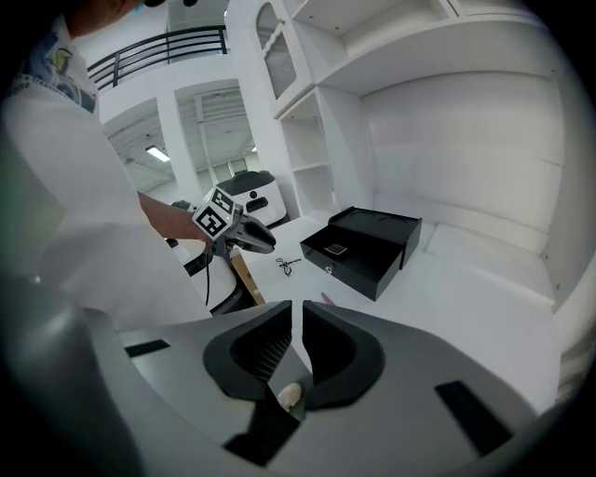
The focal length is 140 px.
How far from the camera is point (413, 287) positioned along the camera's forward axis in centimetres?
23.9

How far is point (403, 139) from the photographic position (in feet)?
1.254

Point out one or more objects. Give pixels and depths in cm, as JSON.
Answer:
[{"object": "box", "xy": [373, 244], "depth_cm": 33.5}]

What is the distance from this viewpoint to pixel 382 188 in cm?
54.4

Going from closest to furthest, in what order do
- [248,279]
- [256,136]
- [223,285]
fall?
[248,279]
[223,285]
[256,136]

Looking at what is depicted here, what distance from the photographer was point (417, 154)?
368mm

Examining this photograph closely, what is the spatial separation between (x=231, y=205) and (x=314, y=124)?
643 mm

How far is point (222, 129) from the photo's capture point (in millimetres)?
2731

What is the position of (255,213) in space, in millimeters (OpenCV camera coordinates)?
(-315, -155, 991)

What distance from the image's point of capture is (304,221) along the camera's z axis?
69.1cm

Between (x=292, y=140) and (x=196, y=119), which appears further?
(x=196, y=119)

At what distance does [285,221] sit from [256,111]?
3.768 feet

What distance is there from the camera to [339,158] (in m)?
0.427

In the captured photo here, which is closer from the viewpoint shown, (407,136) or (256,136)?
(407,136)

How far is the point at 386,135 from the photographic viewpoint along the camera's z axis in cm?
42.8

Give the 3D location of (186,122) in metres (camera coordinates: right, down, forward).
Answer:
(-2.080, -2.087, 1.768)

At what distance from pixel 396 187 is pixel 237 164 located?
16.314ft

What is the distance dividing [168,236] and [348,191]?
567 mm
